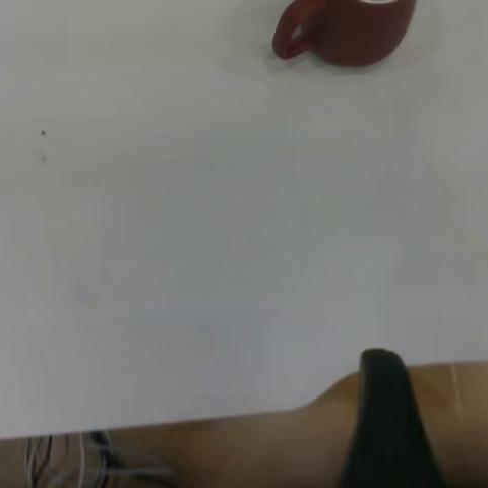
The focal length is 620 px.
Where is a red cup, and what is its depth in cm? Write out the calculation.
Position in the image: (351, 32)
Endpoints: (275, 33), (405, 33)
Span in pixels = 405 - 275 = 130 px
Actual span ≈ 11.0 cm
Depth = focal length × actual span / span in pixels = 620 × 11.0 / 130 = 52.5 cm
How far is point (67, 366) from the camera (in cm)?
46.4
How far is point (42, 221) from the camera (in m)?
0.490
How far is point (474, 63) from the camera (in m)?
0.560
